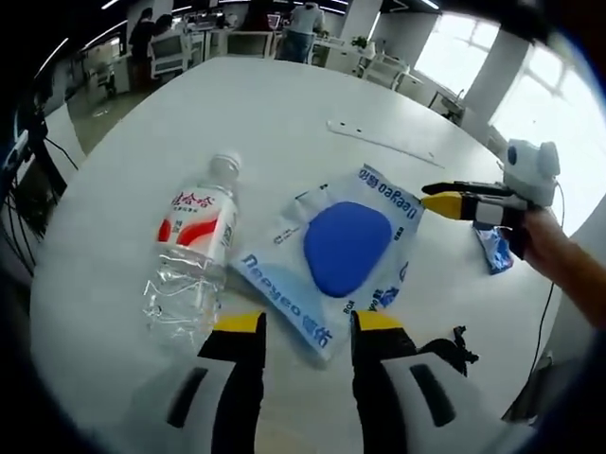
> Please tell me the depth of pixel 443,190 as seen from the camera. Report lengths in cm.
21.4 centimeters
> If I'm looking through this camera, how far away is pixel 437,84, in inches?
89.9 inches
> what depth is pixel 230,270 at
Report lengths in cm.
15.3 centimeters
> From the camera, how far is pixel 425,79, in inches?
99.8 inches
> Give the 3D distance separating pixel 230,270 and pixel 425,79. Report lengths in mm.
4333 millimeters
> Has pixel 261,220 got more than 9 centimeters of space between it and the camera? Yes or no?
Yes
